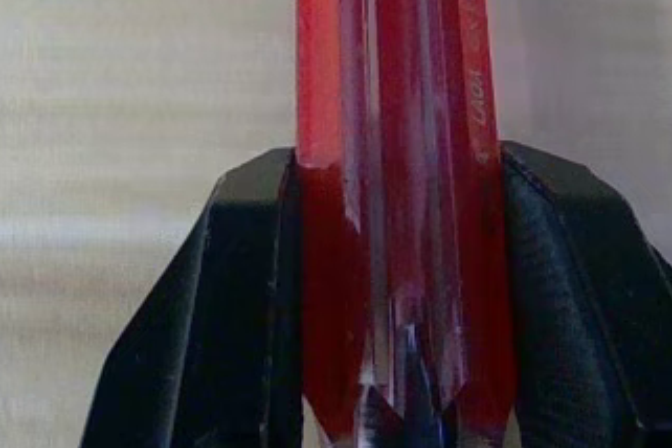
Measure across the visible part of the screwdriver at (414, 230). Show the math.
Physical size ≈ 2.1 cm
Edge pixels: (305, 232), (504, 229)
Size in pixels = √((504 - 305)² + (232 - 229)²) = 199 px
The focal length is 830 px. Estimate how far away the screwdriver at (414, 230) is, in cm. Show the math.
Depth = focal length × physical size / size in pixels = 830 × 2.1 / 199 = 8.8 cm
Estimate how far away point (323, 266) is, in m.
0.085
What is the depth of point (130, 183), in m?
0.114
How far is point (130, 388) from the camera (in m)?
0.064
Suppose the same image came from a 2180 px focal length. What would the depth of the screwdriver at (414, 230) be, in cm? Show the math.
Depth = focal length × physical size / size in pixels = 2180 × 2.1 / 199 = 23.0 cm
